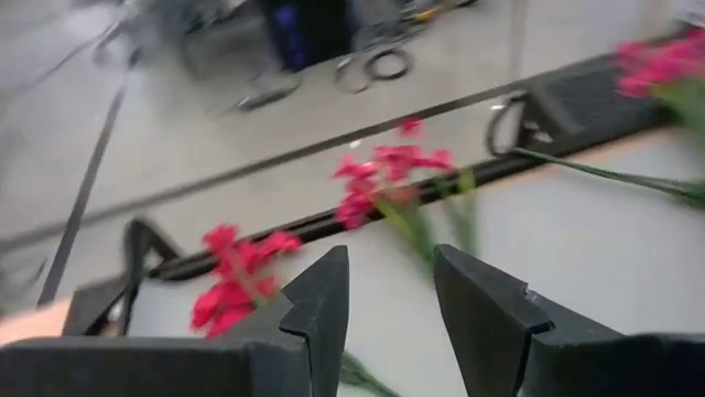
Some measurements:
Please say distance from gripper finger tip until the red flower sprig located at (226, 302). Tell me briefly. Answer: 0.273 m in a straight line.
